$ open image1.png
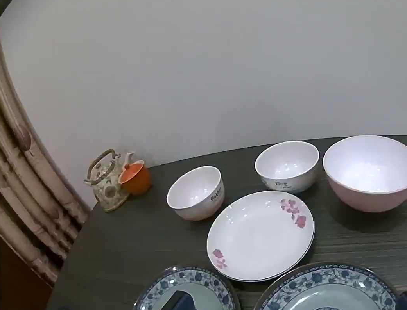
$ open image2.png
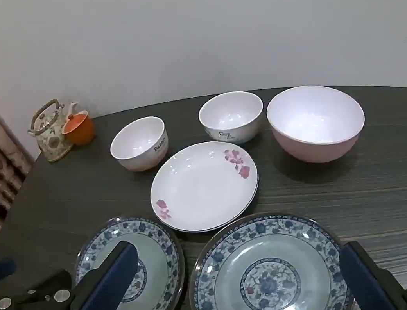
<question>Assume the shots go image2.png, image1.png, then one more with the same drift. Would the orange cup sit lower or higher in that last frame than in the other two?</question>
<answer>Lower.</answer>
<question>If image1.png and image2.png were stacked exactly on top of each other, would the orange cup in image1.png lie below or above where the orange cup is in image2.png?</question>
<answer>Below.</answer>
